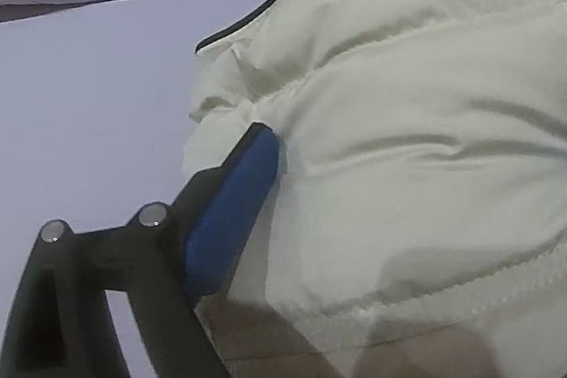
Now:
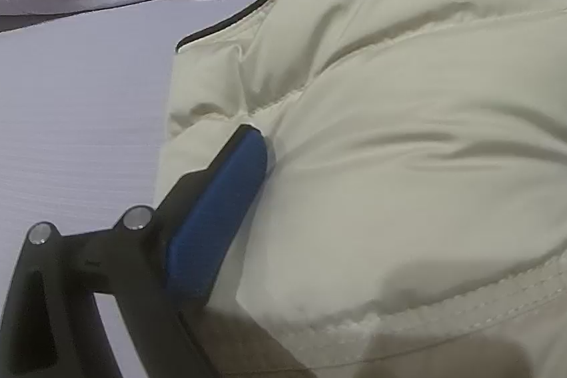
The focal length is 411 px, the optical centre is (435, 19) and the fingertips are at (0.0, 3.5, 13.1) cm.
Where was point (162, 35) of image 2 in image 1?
[177, 28]
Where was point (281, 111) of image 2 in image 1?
[291, 107]
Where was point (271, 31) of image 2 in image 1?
[280, 27]
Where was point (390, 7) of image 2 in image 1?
[394, 4]
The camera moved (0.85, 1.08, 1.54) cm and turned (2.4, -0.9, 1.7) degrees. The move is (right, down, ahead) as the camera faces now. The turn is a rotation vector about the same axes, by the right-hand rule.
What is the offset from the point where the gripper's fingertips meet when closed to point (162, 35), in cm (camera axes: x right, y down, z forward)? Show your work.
Same point in image 1: (177, 28)
Lens distortion: too large to triangulate
Estimated depth ≈ 21.8 cm
Right of the camera ≈ -17.3 cm
Down from the camera ≈ 1.0 cm
Offset = (right, down, depth) - fingertips = (-17.3, 1.0, 21.8) - (0.0, 3.5, 13.1) = (-17.3, -2.5, 8.7) cm
If I closed now, would that point be between the fingertips? no
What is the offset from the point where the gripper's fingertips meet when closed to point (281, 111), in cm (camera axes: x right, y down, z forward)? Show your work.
Same point in image 1: (291, 107)
Lens distortion: too large to triangulate
Estimated depth ≈ 12.3 cm
Right of the camera ≈ -5.0 cm
Down from the camera ≈ 2.9 cm
Offset = (right, down, depth) - fingertips = (-5.0, 2.9, 12.3) - (0.0, 3.5, 13.1) = (-5.0, -0.6, -0.8) cm
If I closed now, would that point be between the fingertips? maybe
